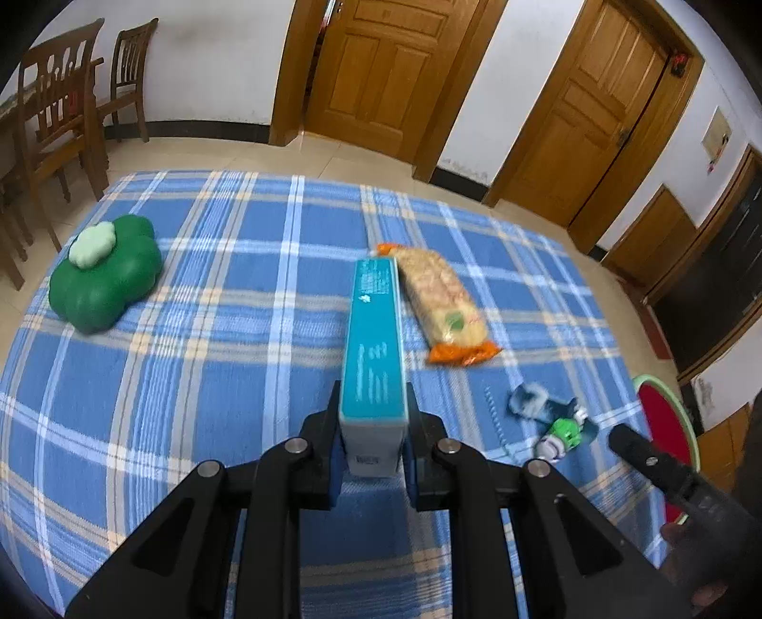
> Give the pixel coordinates of the small blue-green crumpled wrapper. (Use "can't see it" if it's out of view.)
(555, 418)
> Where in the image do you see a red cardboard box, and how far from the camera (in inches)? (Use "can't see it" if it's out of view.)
can't see it
> Where in the image do you see the long teal box, and how far from the camera (in inches)? (Use "can't see it" if it's out of view.)
(373, 343), 4.2in
> At which pixel can you see the orange snack packet, and how far away, in inches? (Use "can't see it" if it's out of view.)
(446, 306), 6.9in
> Point to a blue plaid table. (Use "can't see it" if it's out of view.)
(215, 343)
